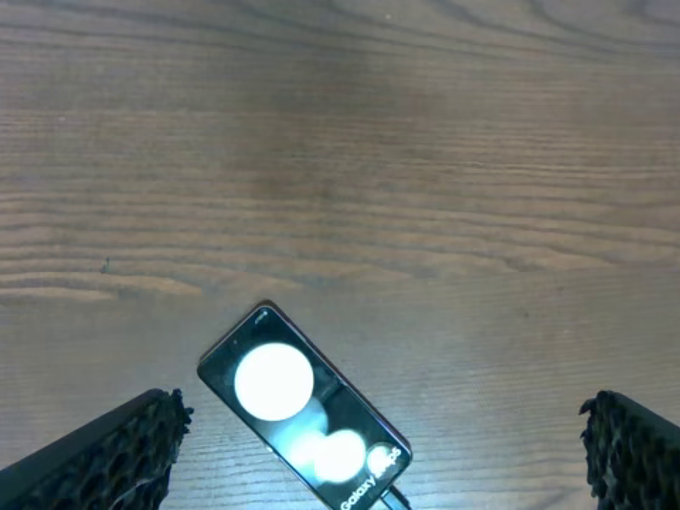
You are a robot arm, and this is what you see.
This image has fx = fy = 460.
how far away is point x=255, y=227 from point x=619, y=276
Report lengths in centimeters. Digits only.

31

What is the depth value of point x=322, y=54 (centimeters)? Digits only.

38

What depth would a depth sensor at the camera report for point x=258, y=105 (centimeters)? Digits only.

37

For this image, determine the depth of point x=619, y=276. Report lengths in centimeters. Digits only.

38

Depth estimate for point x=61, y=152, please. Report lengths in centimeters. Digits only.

36

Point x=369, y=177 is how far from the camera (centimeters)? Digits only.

37

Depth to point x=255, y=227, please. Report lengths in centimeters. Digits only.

36

